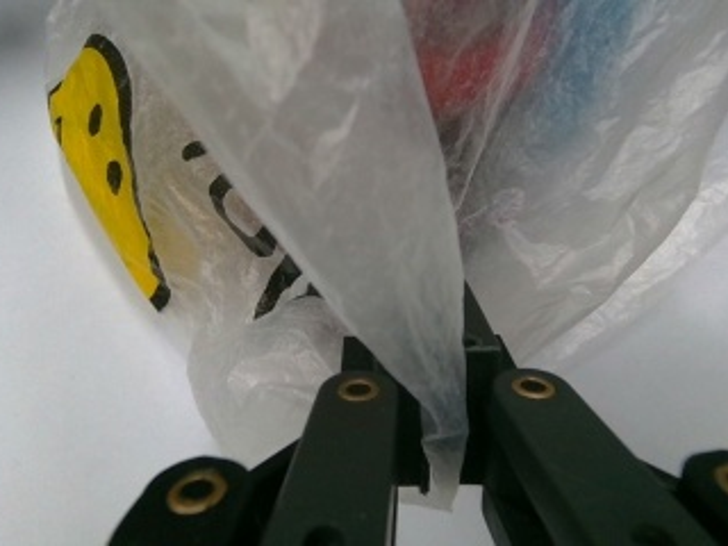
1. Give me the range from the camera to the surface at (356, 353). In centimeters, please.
about 8.8 cm
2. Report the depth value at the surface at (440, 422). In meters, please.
about 0.078 m
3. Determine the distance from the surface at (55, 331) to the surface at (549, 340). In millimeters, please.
about 182 mm
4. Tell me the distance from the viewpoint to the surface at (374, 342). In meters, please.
about 0.085 m
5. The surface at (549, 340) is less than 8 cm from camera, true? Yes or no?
no
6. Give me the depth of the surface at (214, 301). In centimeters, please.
about 17.7 cm
